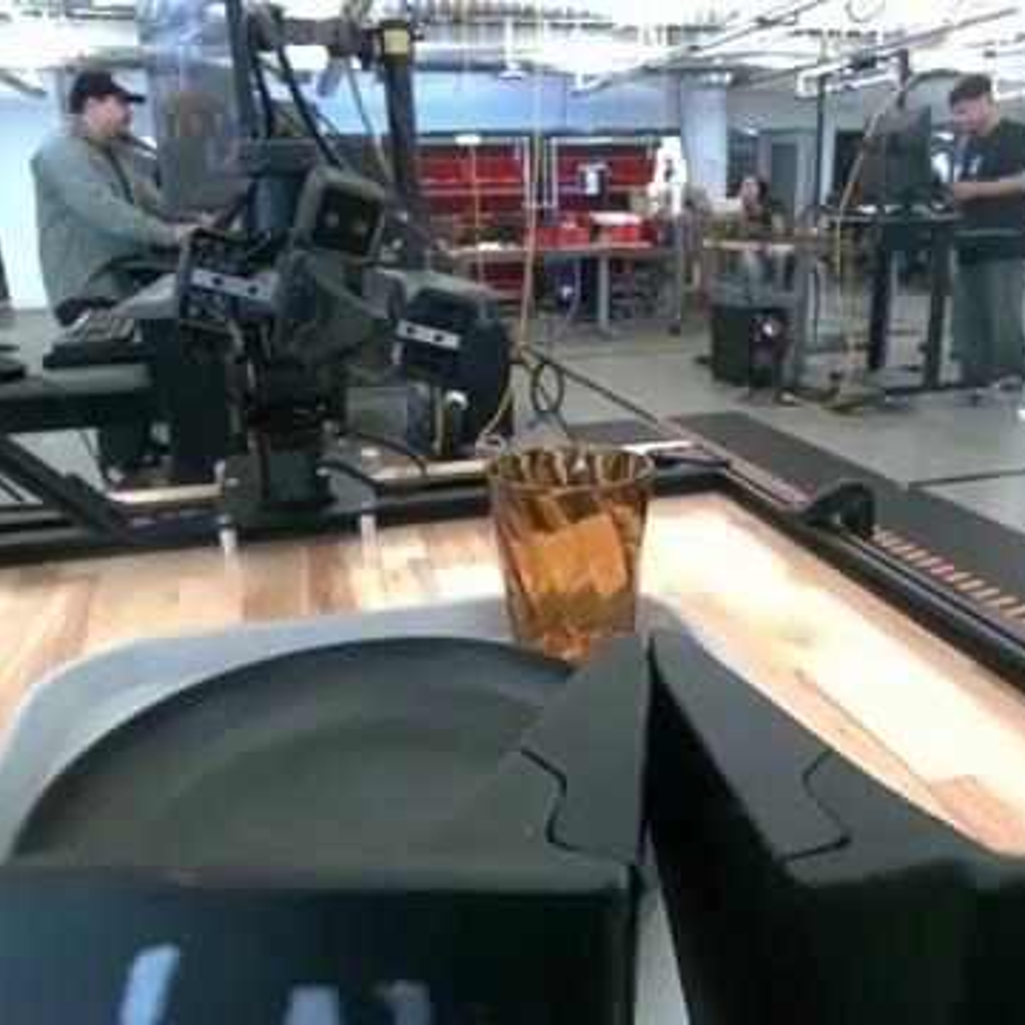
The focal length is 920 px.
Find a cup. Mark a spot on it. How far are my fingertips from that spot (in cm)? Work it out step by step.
Where the fingertips would meet: pixel (642, 676), depth ≈ 10.9 cm
Cup: pixel (565, 539), depth ≈ 46.5 cm
Ahead = object depth - fingertip depth = 46.5 - 10.9 = 35.6 cm
Right of the fingertips ≈ -0.4 cm
Down from the fingertips ≈ -0.8 cm
Straight-line distance = sqrt(ahead^2 + right^2 + down^2) = sqrt(35.6^2 + (-0.4)^2 + (-0.8)^2) = 35.6 cm
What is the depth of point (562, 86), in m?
4.90
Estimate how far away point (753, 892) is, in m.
0.06
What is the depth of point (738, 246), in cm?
481.8
